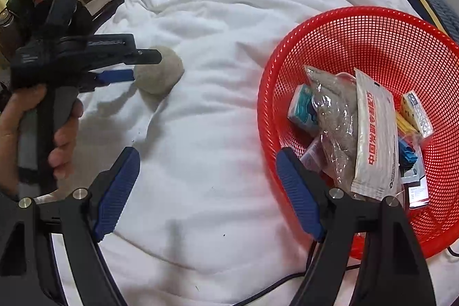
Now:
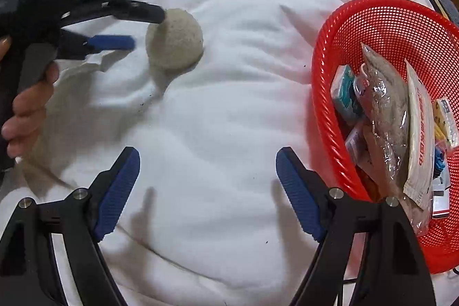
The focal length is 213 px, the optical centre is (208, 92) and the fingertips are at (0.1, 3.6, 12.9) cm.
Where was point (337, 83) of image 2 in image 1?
[295, 101]
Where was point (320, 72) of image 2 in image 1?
[263, 100]
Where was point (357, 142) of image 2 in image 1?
[318, 151]
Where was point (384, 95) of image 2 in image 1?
[328, 107]
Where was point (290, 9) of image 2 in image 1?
[247, 43]
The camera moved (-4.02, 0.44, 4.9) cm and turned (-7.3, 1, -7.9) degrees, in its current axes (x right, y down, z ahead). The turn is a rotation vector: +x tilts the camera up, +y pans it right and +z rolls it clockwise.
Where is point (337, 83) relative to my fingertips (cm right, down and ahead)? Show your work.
Same point in image 1: (295, 101)
Lens distortion: too large to triangulate
Depth: about 20.1 cm
Right of the camera: about 14.1 cm
Down from the camera: about -1.0 cm
Offset = (right, down, depth) - fingertips = (14.1, -1.0, 20.1) - (0.1, 3.6, 12.9) = (14.0, -4.6, 7.2) cm
Between the fingers? no
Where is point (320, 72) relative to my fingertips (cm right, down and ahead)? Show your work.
Same point in image 1: (263, 100)
Lens distortion: too large to triangulate
Depth: about 15.6 cm
Right of the camera: about 9.1 cm
Down from the camera: about -1.6 cm
Offset = (right, down, depth) - fingertips = (9.1, -1.6, 15.6) - (0.1, 3.6, 12.9) = (9.0, -5.2, 2.7) cm
Between the fingers? no
